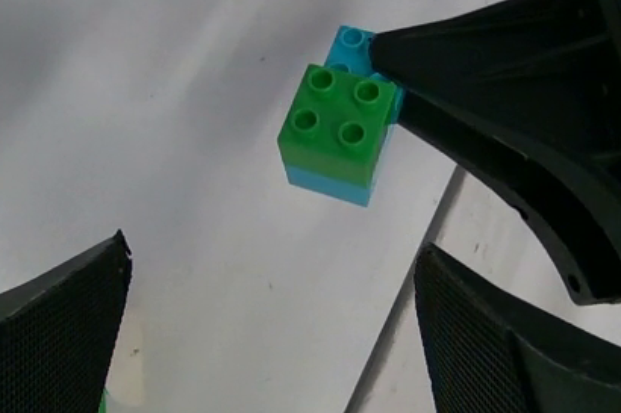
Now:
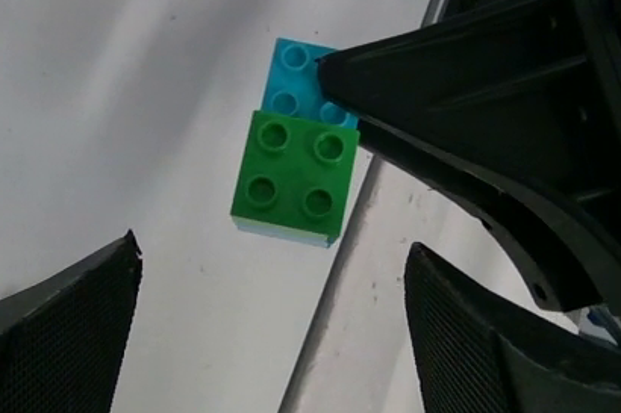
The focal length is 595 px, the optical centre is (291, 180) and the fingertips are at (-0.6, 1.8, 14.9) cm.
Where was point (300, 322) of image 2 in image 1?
[361, 350]
